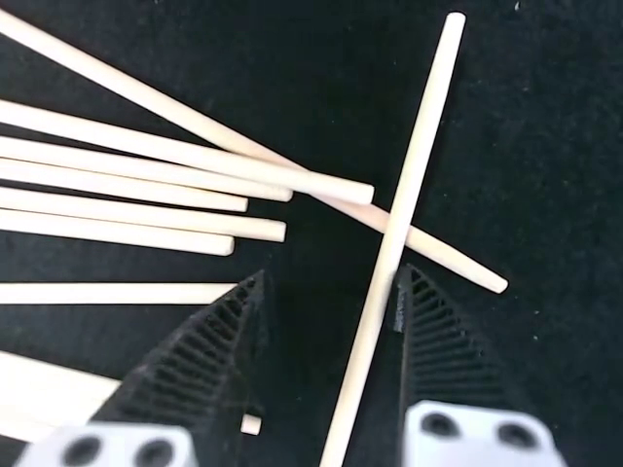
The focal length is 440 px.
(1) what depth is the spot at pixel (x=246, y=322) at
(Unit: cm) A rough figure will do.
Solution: 10
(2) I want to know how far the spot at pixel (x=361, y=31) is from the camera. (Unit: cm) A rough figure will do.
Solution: 12
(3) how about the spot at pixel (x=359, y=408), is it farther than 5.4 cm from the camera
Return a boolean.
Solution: True
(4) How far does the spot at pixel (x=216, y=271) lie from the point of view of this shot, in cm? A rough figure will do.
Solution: 13
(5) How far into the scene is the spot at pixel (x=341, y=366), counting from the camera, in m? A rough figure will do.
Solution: 0.13
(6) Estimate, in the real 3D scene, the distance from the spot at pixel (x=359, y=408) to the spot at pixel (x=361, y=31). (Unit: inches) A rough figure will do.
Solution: 4
